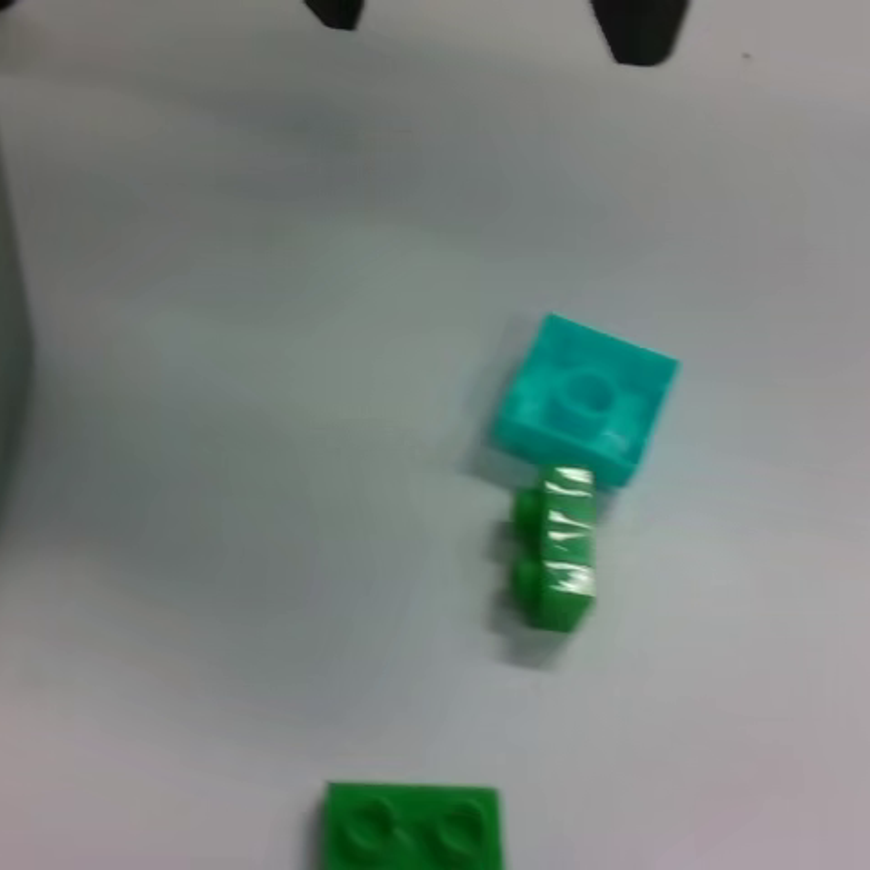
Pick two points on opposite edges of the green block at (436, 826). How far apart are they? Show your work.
Physical size ≈ 3.0 cm
Edges: (325, 826), (499, 826)
Size in the image = 499 - 325 = 174 px
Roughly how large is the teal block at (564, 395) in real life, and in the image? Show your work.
Physical size ≈ 3.1 cm
Edges: (517, 377), (652, 430)
Size in the image = √((652 - 517)² + (430 - 377)²) = 145 px
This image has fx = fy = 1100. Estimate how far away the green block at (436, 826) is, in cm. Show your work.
Depth = focal length × physical size / size in the image = 1100 × 3.0 / 174 = 19.0 cm
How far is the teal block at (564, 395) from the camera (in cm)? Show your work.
Depth = focal length × physical size / size in the image = 1100 × 3.1 / 145 = 23.5 cm
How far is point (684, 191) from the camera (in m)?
0.291
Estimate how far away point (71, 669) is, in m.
0.215
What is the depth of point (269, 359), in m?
0.256
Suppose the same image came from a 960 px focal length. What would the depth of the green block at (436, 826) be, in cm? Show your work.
Depth = focal length × physical size / size in the image = 960 × 3.0 / 174 = 16.6 cm
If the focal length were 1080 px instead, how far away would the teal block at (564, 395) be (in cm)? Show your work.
Depth = focal length × physical size / size in the image = 1080 × 3.1 / 145 = 23.1 cm
